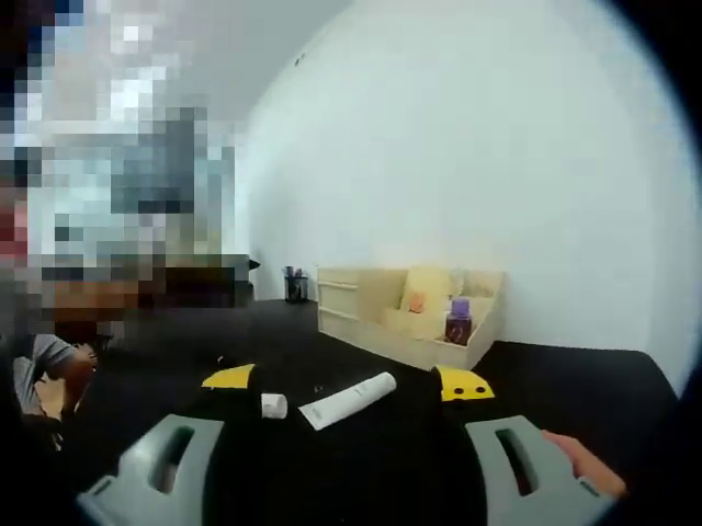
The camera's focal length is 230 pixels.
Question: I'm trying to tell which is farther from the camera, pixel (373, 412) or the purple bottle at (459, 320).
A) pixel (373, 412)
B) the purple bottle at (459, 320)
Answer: B) the purple bottle at (459, 320)

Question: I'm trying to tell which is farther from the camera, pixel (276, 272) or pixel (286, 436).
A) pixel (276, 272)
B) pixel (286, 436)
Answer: A) pixel (276, 272)

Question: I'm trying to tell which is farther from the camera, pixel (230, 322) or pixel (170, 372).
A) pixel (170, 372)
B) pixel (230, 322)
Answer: B) pixel (230, 322)

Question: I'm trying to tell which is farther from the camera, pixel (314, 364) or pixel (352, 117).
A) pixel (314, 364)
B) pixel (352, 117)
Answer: B) pixel (352, 117)

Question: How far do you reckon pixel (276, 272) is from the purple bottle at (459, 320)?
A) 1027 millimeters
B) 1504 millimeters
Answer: A) 1027 millimeters

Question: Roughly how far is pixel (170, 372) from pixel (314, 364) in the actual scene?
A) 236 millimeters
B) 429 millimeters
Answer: A) 236 millimeters

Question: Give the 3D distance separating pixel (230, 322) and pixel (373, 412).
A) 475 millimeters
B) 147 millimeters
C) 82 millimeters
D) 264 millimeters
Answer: A) 475 millimeters

